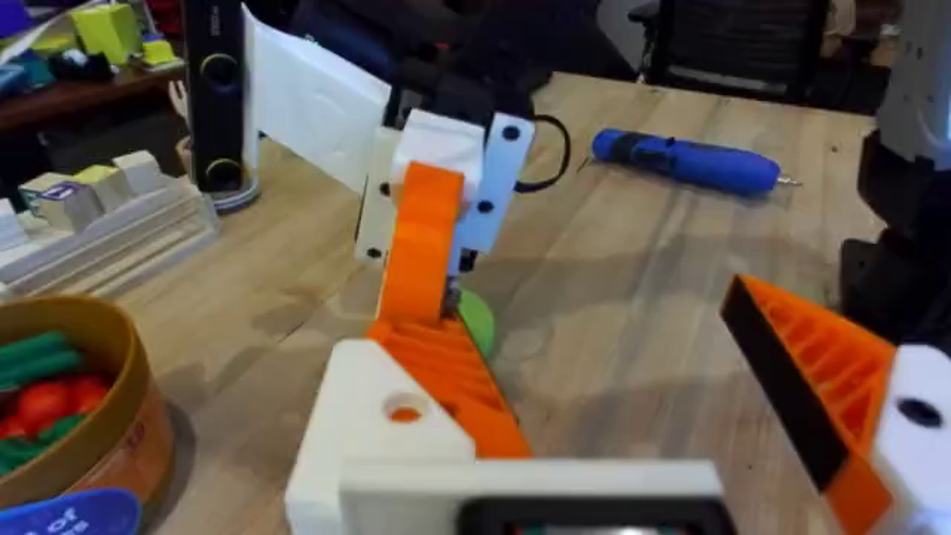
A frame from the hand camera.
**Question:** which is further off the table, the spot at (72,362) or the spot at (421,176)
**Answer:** the spot at (421,176)

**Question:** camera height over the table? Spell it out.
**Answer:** twenty-nine centimetres

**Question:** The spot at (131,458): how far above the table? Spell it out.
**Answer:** six centimetres

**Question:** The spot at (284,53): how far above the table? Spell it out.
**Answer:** twenty-two centimetres

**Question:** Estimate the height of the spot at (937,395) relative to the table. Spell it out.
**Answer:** twenty-two centimetres

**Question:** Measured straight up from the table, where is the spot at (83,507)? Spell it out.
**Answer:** six centimetres

